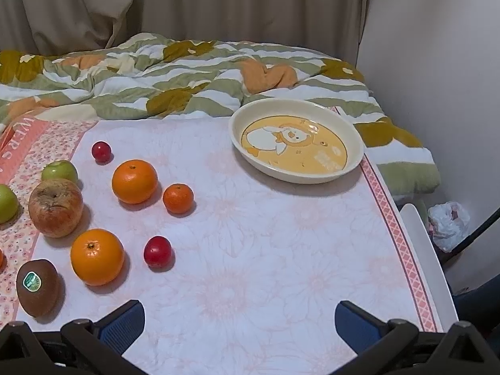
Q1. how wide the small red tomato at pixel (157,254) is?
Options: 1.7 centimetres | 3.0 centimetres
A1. 3.0 centimetres

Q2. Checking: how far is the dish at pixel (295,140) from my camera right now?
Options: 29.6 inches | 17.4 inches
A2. 17.4 inches

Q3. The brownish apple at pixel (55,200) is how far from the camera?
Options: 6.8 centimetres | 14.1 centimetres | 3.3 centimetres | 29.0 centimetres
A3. 29.0 centimetres

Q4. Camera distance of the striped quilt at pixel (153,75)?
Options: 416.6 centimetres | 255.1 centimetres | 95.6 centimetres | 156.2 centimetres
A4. 95.6 centimetres

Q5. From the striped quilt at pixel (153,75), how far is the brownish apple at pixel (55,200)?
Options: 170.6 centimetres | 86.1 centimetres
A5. 86.1 centimetres

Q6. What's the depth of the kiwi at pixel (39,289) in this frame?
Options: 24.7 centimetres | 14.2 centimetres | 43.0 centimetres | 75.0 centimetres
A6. 24.7 centimetres

